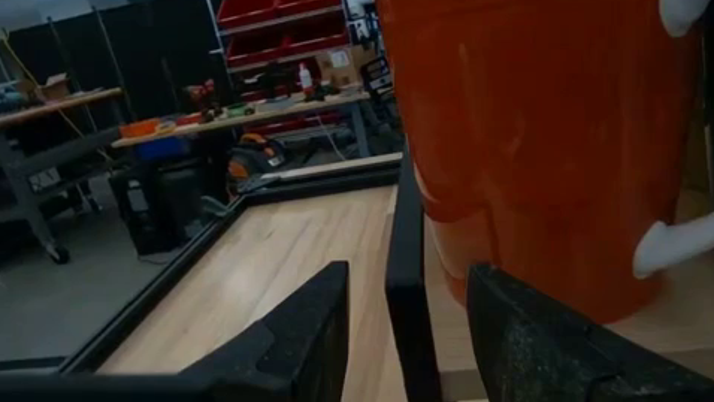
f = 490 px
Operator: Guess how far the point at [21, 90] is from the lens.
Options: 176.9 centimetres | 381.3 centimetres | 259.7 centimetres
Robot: 381.3 centimetres
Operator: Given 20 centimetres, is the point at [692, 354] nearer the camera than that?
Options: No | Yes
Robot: Yes
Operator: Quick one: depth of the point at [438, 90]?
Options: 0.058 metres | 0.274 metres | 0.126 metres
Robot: 0.126 metres
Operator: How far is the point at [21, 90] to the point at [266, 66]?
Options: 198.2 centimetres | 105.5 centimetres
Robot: 198.2 centimetres
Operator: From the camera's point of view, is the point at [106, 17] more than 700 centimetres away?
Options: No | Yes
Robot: No
